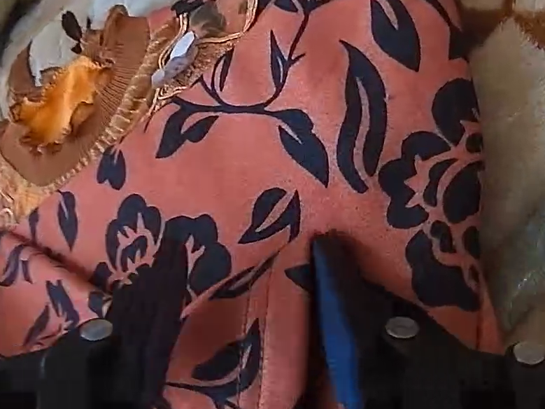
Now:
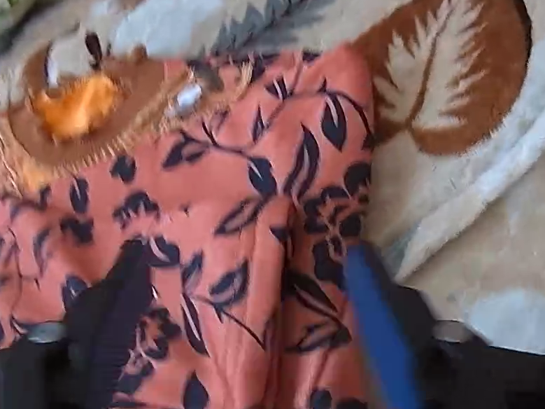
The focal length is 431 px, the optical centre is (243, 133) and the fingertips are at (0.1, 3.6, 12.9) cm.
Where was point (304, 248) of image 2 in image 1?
[391, 255]
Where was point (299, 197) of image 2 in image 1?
[367, 166]
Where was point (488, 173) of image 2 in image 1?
out of view
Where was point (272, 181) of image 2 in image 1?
[318, 145]
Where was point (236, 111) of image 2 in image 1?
[243, 49]
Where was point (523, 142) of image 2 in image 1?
out of view
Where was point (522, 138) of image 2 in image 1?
out of view
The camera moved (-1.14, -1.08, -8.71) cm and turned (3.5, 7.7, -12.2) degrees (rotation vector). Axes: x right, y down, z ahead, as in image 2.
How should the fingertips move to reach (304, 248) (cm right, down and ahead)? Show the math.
In image 1: (391, 255)
Lens distortion: large, but it has little effect on this depth
Corrected for the turn = (391, 255) rotated by (-3.5, -7.7, 12.2) degrees = (300, 302)
Shift in y = 302 − 248 = 54 px
Pixels from centre = 302 − 133 = 169 px
Depth = (focal length × move down − pixels from centre × move ahead) ÷ shift = (431 × (-1.08) − 169 × (-8.71)) ÷ 54 = (-465.48 − (-1471.99)) ÷ 54 = 1006.51 ÷ 54 = 18.6 cm
Right of the camera ≈ 2.7 cm
Down from the camera ≈ 5.1 cm
Offset = (right, down, depth) − fingertips = (2.7, 5.1, 18.6) − (0.1, 3.6, 12.9) = (2.6, 1.5, 5.7) cm
Between the fingers? no
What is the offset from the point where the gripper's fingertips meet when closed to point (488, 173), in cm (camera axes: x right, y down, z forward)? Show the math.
In image 1: out of view, so can't triangulate
Depth by eye ≈ 17.6 cm
Right of the camera ≈ 11.3 cm
Down from the camera ≈ 1.8 cm
Offset = (right, down, depth) − fingertips = (11.3, 1.8, 17.6) − (0.1, 3.6, 12.9) = (11.2, -1.8, 4.7) cm
Between the fingers? no
